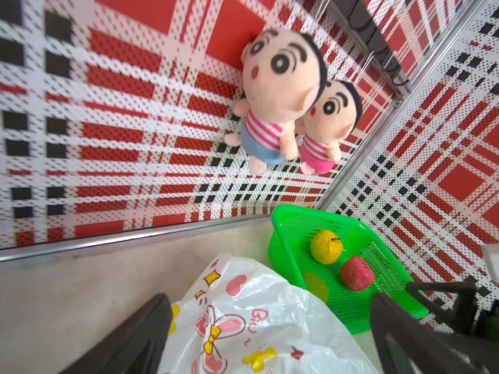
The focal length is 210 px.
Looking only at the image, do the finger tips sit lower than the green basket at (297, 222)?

yes

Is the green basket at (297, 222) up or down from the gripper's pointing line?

down

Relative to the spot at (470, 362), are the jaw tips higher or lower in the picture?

higher

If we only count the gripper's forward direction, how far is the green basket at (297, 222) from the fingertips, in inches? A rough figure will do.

15in

